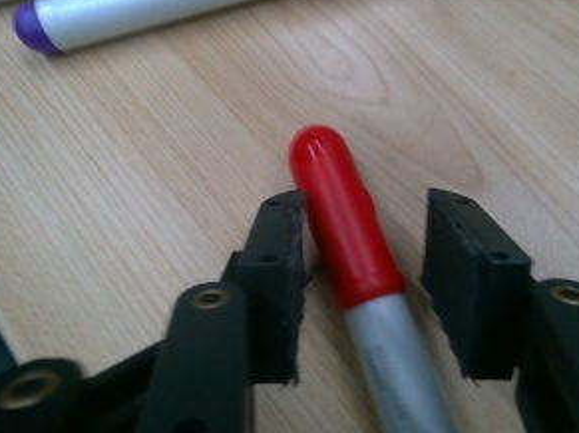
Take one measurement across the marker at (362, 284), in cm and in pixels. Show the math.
Physical size: about 1.3 cm
Endpoints: (337, 294), (398, 272)
Size in pixels = sqrt((398 - 337)^2 + (294 - 272)^2) = 65 px
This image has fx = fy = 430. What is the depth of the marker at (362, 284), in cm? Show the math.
Depth = focal length * physical size / size in pixels = 430 * 1.3 / 65 = 8.6 cm
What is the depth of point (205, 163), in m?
0.128
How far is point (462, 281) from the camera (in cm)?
7.4
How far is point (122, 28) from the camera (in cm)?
14.1
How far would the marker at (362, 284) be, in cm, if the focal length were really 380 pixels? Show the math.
Depth = focal length * physical size / size in pixels = 380 * 1.3 / 65 = 7.6 cm
